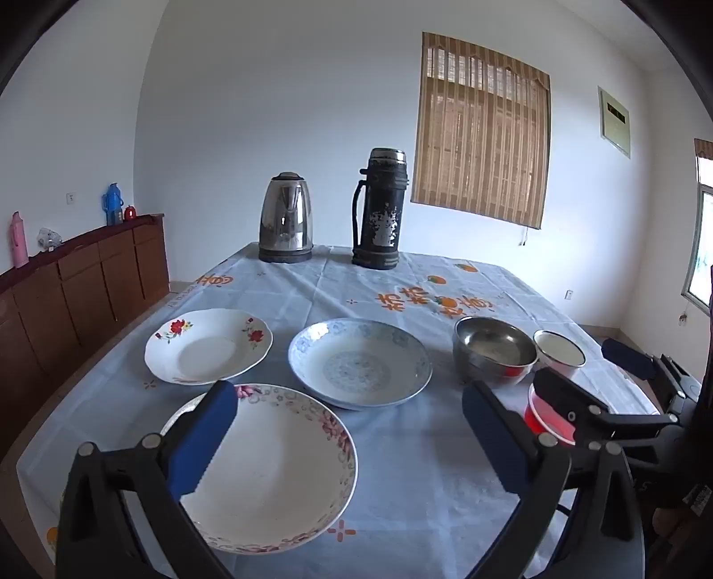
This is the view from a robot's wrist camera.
(1) Measure the red-flowered plate at <210, 347> to the worn black flask at <379, 209>, straight line. (Unit: millimetres) Just the number.
Solution: 525
(2) Find how much deeper the spot at pixel <412, 406> is than the desk at <401, 481> in this image. (Unit: millimetres) Just the number.
Solution: 88
(3) Of the worn black flask at <379, 209> and the red-flowered plate at <210, 347>, is the latter farther from the camera?
Solution: No
(4) Compare the depth of the steel kettle at <285, 218> and the blue-patterned plate at <361, 363>; which is closer to the camera?
Solution: blue-patterned plate
(5) In this picture, how far from the camera is the spot at pixel <362, 477> (millimetres)? Just the number.
Solution: 204
(6) Give the depth of the spot at pixel <398, 115> relative to the camera. (Unit: millimetres) Just the number.
Solution: 1580
